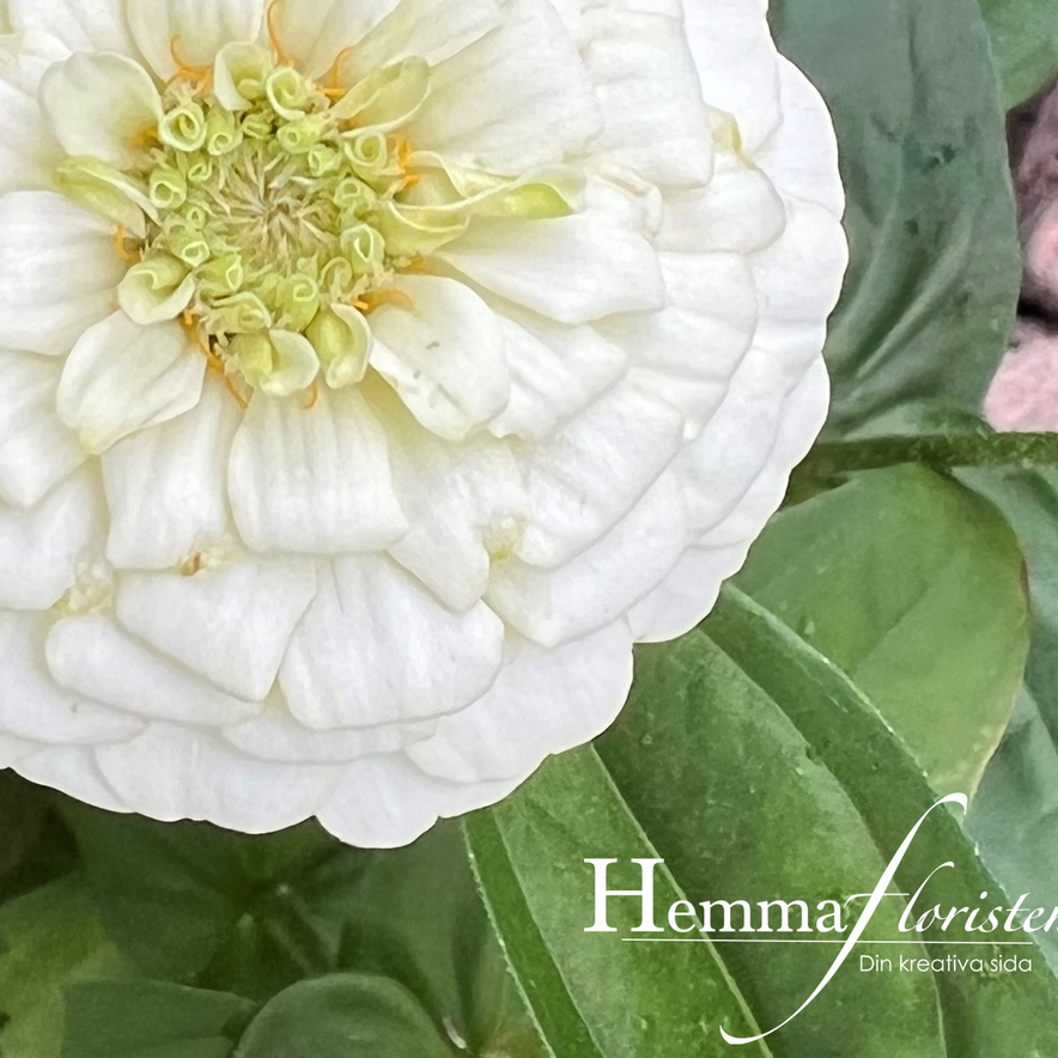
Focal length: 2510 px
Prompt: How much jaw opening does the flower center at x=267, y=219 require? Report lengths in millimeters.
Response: 27 millimeters

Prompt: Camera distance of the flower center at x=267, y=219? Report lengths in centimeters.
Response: 19.6 centimeters

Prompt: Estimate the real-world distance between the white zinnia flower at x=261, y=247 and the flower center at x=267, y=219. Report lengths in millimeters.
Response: 2 millimeters

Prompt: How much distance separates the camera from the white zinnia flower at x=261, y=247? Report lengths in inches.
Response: 7.7 inches

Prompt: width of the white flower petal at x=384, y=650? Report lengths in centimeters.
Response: 1.6 centimeters

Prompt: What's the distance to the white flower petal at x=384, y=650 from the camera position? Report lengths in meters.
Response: 0.185 meters

